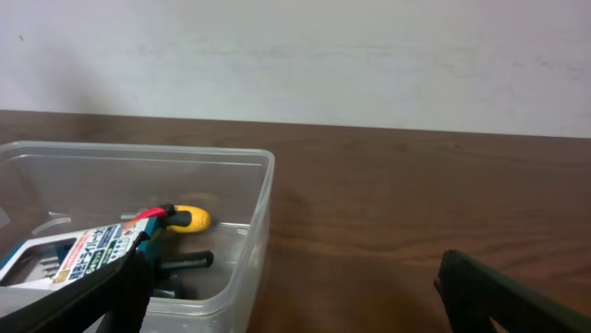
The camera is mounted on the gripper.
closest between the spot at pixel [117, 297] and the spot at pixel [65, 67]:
the spot at pixel [117, 297]
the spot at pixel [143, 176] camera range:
33.8 centimetres
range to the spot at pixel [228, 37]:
54.7 centimetres
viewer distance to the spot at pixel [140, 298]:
8.9 centimetres
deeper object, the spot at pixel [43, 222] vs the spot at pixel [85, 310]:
the spot at pixel [43, 222]
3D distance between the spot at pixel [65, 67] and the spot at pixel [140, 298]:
76.2 centimetres
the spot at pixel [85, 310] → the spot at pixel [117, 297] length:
1.2 centimetres
